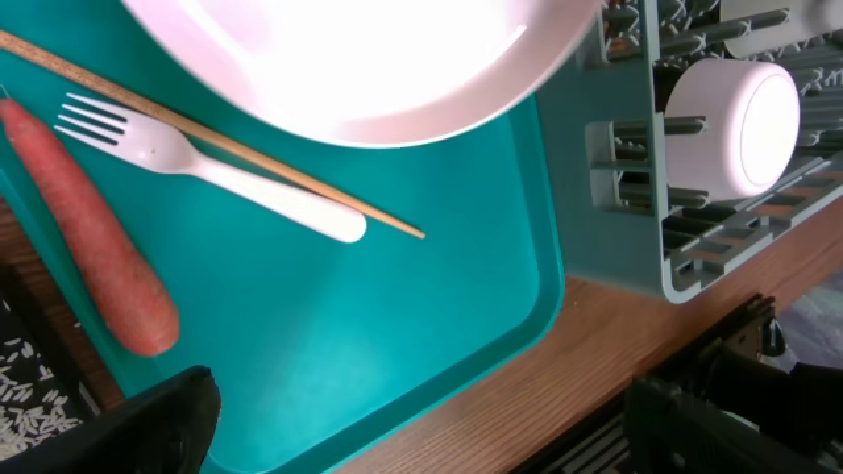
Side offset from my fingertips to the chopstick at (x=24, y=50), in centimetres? 17.4cm left
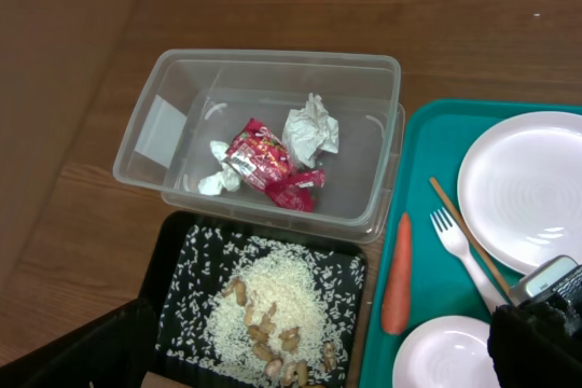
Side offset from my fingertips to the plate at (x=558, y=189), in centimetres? 25.3cm right
